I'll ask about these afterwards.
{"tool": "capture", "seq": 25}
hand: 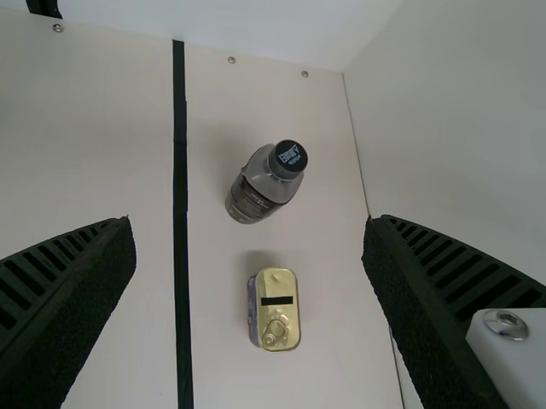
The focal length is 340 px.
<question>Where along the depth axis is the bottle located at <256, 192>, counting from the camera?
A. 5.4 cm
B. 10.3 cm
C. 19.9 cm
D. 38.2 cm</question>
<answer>D</answer>
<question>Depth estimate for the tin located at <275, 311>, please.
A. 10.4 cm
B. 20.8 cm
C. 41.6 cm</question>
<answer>C</answer>
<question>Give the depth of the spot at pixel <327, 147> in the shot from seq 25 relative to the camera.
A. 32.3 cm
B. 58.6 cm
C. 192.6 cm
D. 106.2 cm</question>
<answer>B</answer>
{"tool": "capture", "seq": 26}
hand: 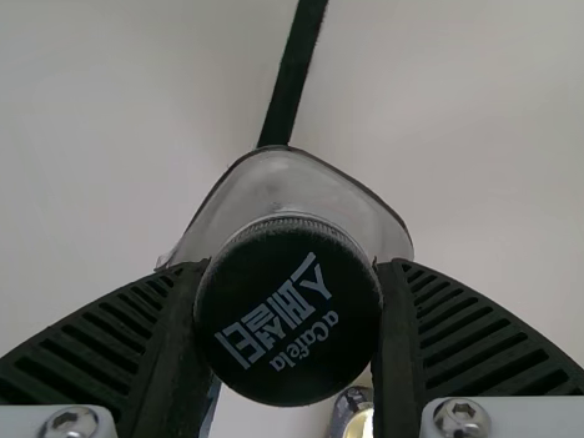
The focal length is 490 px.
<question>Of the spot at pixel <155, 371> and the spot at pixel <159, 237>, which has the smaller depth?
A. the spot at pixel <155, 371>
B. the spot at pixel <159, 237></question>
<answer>A</answer>
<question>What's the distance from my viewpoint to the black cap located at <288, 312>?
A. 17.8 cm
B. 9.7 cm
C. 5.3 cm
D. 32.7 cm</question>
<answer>B</answer>
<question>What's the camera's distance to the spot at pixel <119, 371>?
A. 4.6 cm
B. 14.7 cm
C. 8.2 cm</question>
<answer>C</answer>
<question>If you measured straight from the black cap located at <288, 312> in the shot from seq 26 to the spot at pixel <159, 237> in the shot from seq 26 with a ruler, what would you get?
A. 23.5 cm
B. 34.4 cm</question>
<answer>A</answer>
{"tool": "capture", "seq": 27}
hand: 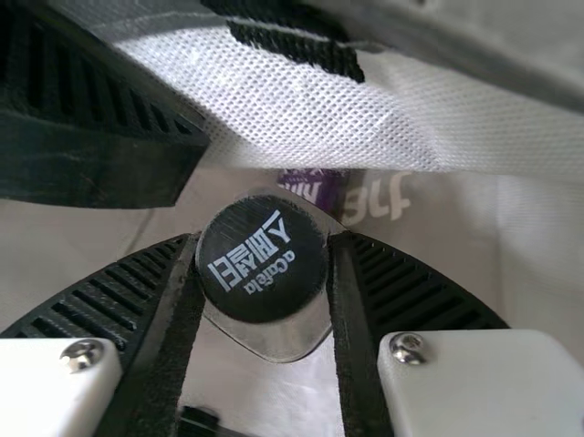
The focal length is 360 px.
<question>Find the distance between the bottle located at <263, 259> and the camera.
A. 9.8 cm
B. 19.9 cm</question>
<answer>A</answer>
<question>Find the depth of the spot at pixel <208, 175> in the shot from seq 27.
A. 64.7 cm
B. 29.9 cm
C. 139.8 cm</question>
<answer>B</answer>
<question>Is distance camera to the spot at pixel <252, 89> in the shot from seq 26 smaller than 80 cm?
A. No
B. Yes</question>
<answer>B</answer>
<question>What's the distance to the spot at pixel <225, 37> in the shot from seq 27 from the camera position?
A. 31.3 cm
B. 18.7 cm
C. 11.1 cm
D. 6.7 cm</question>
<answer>D</answer>
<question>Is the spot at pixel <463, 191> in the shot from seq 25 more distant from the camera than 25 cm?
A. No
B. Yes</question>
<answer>B</answer>
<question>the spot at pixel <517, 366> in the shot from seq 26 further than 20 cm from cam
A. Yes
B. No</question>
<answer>B</answer>
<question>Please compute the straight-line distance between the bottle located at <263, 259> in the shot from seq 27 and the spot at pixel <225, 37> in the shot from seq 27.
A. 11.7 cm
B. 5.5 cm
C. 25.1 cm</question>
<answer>B</answer>
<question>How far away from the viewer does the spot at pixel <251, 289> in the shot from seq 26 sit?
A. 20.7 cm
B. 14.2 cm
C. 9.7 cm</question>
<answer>C</answer>
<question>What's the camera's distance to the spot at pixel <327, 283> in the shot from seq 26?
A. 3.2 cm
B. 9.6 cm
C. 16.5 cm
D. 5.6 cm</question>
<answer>B</answer>
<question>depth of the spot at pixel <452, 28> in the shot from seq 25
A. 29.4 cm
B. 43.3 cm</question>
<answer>B</answer>
